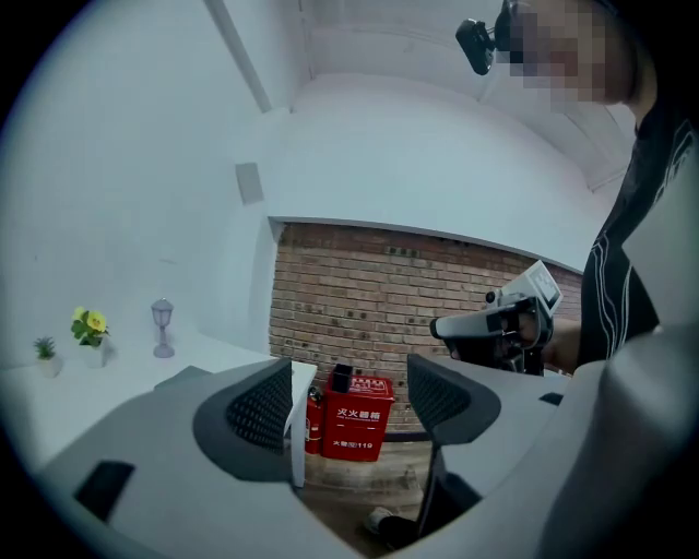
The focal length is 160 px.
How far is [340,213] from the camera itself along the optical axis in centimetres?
83.4

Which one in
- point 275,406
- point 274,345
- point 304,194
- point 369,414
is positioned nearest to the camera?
point 275,406

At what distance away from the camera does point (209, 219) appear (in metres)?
0.598

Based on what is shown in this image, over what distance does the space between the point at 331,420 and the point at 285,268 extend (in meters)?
0.906

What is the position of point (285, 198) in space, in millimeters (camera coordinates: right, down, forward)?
(-359, -449, 847)

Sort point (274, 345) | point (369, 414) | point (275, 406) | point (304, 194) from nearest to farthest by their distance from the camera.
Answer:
1. point (275, 406)
2. point (369, 414)
3. point (304, 194)
4. point (274, 345)

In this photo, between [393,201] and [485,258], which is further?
[485,258]

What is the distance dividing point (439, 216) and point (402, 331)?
68.6 centimetres

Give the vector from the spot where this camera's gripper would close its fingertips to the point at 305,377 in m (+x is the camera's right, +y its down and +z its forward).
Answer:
(-0.147, 0.263, 0.357)

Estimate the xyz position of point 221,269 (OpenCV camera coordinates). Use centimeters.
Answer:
(-65.2, -4.2, 71.8)

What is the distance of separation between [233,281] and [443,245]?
1236 mm

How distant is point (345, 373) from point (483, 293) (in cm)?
98.7

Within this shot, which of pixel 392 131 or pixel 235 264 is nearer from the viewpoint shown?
pixel 235 264

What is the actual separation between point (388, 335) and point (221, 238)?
104.1 cm

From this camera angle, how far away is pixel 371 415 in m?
0.694

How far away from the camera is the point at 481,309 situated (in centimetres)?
90.1

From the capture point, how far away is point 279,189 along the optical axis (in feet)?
2.790

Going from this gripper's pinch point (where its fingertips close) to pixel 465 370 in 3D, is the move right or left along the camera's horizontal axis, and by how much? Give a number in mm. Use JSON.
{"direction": "right", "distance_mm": 42}

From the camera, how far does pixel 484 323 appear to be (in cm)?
14.4

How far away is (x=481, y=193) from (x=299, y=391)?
4.467ft

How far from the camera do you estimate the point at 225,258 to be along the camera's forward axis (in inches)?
29.15

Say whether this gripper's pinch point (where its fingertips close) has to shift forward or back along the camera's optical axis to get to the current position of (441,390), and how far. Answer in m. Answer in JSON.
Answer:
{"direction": "back", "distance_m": 0.054}

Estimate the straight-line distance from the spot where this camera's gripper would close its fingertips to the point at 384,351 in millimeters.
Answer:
903

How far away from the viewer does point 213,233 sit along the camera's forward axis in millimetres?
639

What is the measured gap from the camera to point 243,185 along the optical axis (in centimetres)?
73.4

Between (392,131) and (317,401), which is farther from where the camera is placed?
(392,131)

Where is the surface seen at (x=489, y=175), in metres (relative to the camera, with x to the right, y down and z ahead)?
(0.976, -0.712, 0.827)
